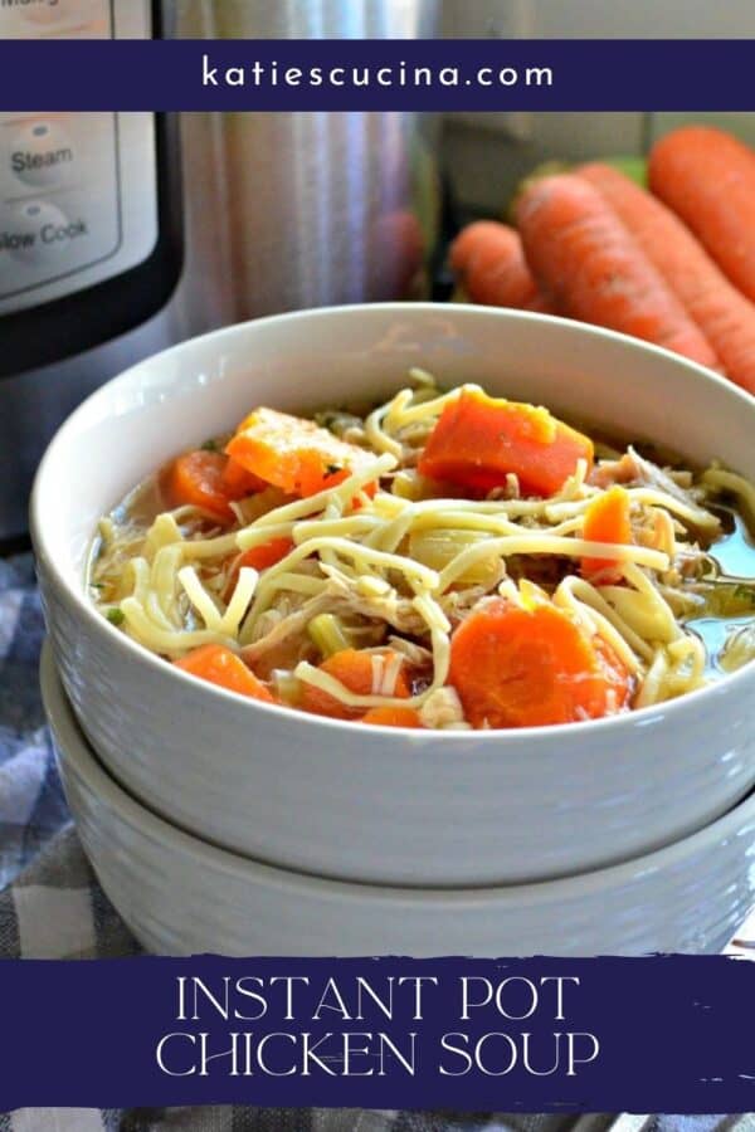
Prompt: Do you know how wide the raw carrot seen at [600, 267] is (millimetres)? Tell me briefly.
Response: Somewhere near 29 millimeters.

Prompt: How far is it from the carrot chunk seen at [532, 668] over to the raw carrot seen at [600, 267] (millimetres)? Tell me briefly.
Response: Somewhere around 232 millimeters.

